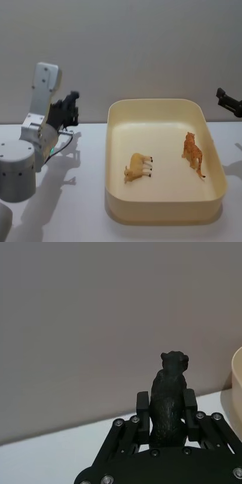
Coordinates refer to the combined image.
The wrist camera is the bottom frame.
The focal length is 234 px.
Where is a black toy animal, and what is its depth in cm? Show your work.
Pixel: (169, 399)
Endpoints: (150, 399), (184, 400)
Size in pixels = sqrt((184 - 150)^2 + (400 - 399)^2) = 34 px
Actual size: about 2.3 cm
Distance from the camera = focal length * actual size / size in pixels = 234 * 2.3 / 34 = 15.8 cm
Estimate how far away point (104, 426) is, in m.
0.319
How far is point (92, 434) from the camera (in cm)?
31.1
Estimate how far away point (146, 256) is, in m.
0.218
